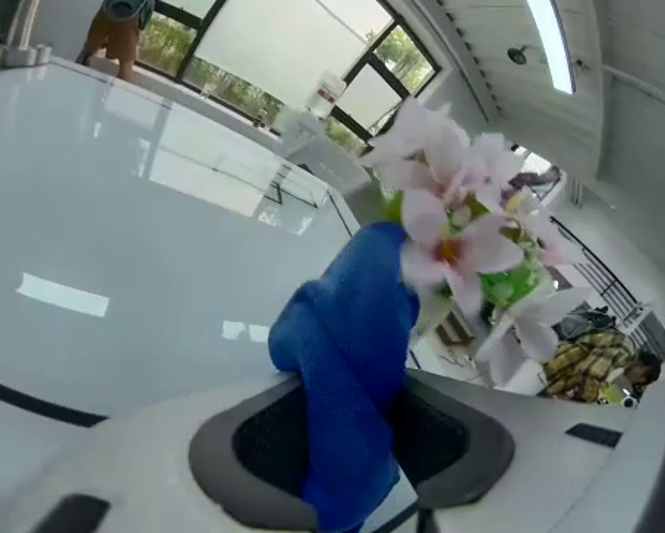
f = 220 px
(1) What depth does the camera see the surface at (362,374) at?
Solution: About 0.084 meters from the camera.
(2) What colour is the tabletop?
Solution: White or pale grey
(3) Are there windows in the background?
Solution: Yes, there are.
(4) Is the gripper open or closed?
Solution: The gripper is partly open, with blue cloth between its jaws.
